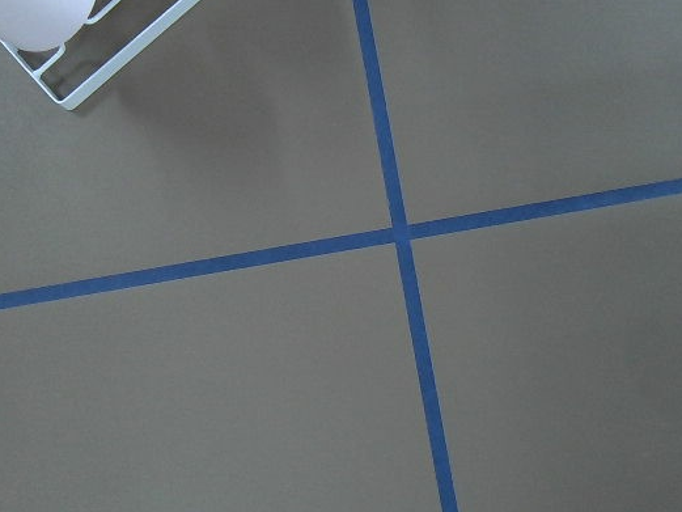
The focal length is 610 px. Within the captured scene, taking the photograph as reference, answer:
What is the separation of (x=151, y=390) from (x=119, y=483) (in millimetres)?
63

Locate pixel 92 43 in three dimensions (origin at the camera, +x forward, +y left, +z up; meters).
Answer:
(0.417, 0.168, 0.144)

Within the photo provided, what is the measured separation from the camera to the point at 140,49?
1.363 ft

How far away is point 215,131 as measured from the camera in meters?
0.41

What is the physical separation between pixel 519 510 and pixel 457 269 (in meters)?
0.16

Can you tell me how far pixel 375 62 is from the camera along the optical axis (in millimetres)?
409

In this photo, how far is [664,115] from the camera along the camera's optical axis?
15.65 inches

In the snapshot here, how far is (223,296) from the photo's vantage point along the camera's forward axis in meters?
0.40

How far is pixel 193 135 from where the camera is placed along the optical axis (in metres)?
0.41

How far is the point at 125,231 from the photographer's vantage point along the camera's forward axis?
1.339 feet

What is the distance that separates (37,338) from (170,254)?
10.4 cm

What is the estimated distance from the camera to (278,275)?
0.40 metres

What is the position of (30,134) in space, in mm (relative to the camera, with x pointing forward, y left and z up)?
(416, 209, 82)

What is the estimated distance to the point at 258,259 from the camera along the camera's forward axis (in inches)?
15.84

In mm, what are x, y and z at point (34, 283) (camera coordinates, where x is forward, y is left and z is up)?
(408, 203, -18)

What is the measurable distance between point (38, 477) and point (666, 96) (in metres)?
0.48

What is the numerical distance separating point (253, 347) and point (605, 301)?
230 mm

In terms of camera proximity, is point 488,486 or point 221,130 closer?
point 488,486

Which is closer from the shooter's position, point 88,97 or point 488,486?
point 488,486

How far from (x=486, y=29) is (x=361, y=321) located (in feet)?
0.69
